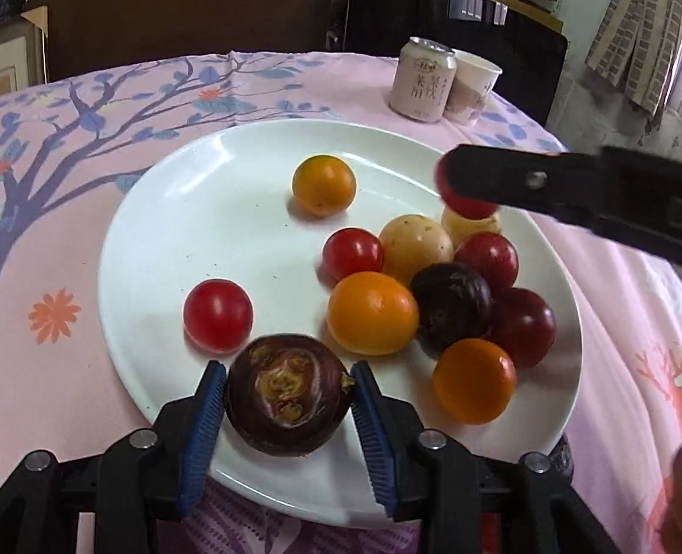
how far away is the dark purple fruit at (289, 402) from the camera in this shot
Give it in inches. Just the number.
4.0
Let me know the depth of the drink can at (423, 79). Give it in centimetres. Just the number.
34.7
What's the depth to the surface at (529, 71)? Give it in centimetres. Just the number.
113.2
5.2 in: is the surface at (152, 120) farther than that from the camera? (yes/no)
Yes.
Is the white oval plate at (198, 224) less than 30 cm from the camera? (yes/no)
Yes.
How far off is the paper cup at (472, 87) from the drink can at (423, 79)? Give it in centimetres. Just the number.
7.3
